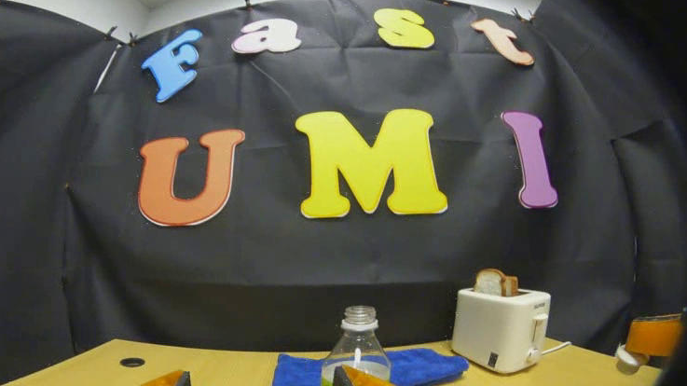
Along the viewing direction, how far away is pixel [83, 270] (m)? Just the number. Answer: 0.505
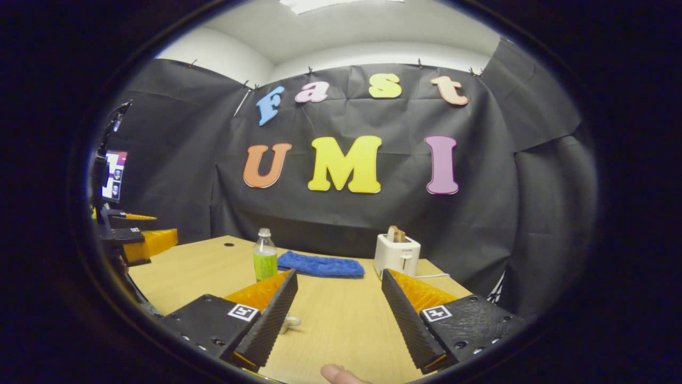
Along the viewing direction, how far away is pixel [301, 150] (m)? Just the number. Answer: 0.857
